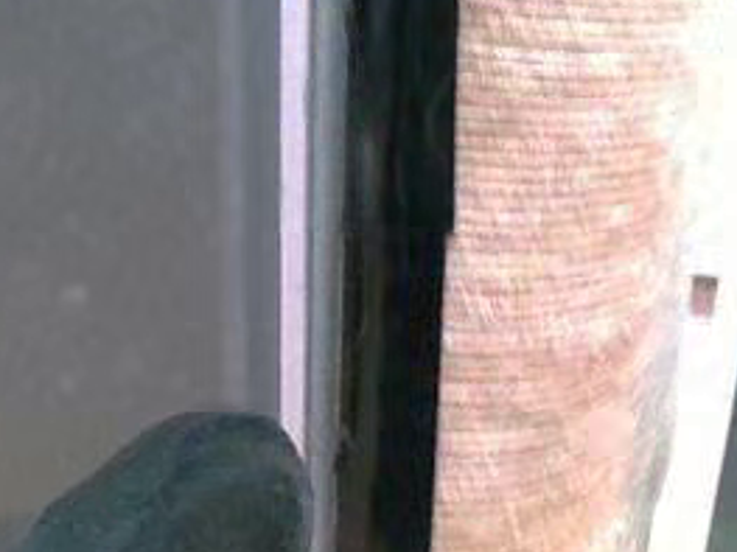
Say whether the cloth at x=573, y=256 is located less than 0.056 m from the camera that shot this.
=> No
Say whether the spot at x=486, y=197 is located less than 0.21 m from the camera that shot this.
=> Yes
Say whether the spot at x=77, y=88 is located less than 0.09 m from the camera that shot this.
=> No
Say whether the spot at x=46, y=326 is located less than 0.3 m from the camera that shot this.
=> Yes
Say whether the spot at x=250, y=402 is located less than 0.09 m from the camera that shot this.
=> No
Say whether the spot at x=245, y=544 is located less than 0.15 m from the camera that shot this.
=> Yes
